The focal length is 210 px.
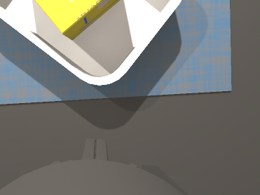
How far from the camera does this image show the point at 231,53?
229mm

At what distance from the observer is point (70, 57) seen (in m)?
0.200

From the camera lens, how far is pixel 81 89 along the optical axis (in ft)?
0.691

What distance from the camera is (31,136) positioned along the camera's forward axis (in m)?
0.214

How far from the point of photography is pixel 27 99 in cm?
20.4

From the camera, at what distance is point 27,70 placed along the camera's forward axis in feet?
0.651

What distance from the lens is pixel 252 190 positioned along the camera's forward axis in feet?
0.859

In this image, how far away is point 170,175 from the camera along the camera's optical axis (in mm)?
245

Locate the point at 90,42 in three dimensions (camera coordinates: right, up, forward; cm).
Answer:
(-4.0, 5.6, 20.0)
